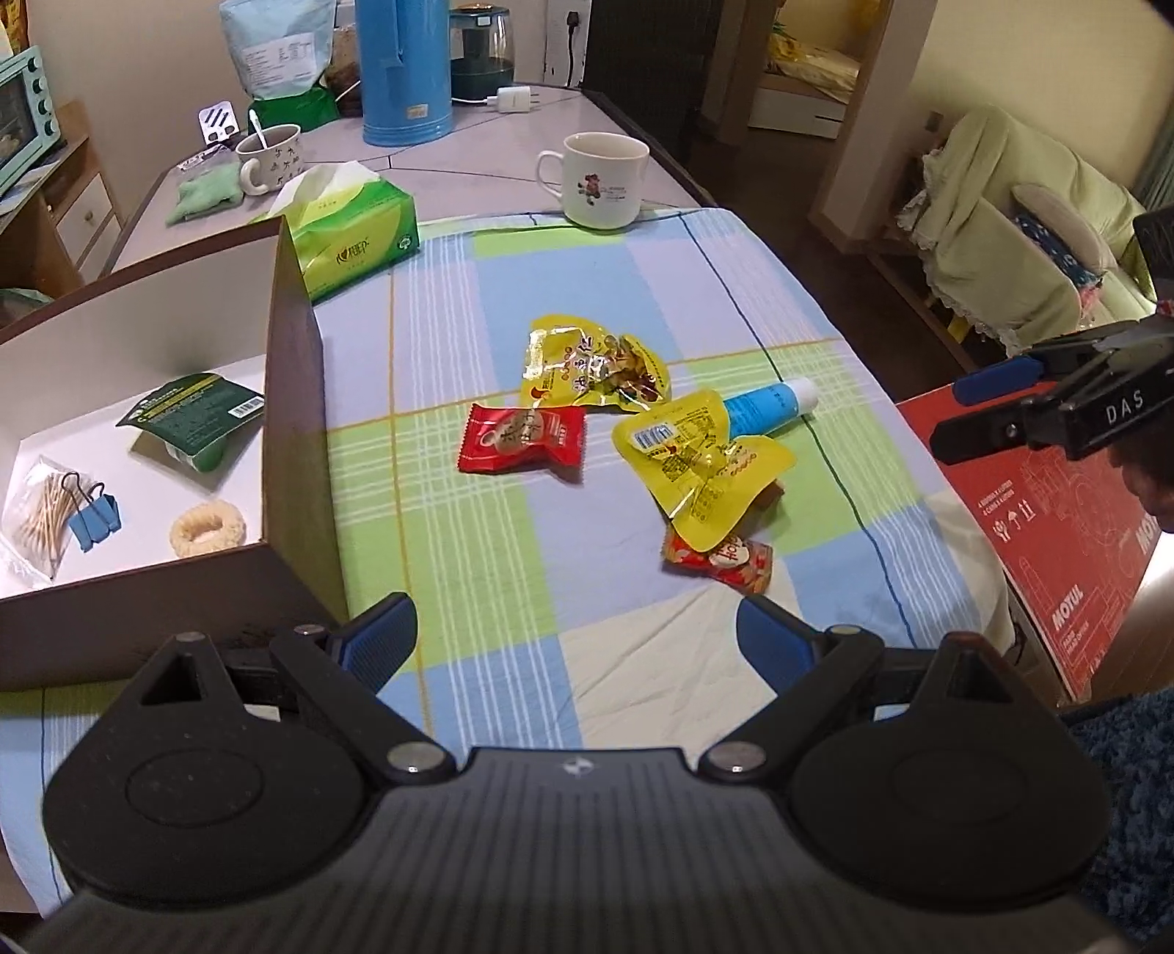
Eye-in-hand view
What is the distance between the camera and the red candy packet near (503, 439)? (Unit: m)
0.345 m.
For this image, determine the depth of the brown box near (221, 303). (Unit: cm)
32.9 cm.
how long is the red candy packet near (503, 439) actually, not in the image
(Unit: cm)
7.8 cm.
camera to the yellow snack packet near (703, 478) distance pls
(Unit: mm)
328 mm.
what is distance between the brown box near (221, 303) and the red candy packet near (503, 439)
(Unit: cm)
24.0 cm.
